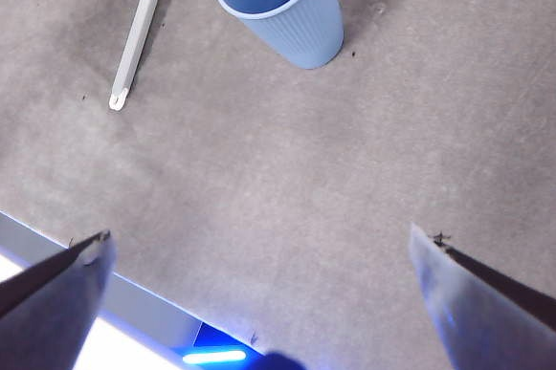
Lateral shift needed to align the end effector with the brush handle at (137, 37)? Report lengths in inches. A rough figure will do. Left: 5 inches
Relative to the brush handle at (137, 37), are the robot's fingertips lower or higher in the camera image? Lower
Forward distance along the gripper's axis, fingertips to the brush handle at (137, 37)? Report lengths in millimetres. About 353 millimetres
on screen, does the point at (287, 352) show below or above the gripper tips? Below
